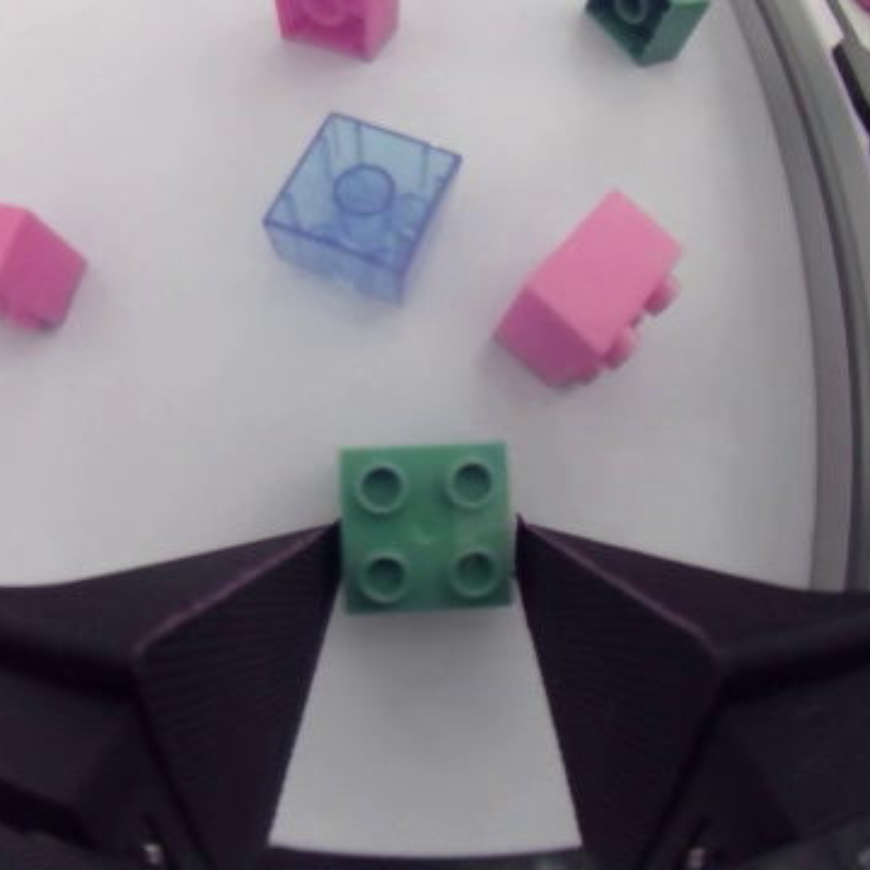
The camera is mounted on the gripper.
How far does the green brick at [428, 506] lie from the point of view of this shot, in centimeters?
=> 10.1 centimeters
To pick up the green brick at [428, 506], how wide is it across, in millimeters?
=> 31 millimeters
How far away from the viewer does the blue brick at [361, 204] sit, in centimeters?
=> 10.6 centimeters
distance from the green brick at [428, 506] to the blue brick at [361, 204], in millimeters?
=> 61 millimeters
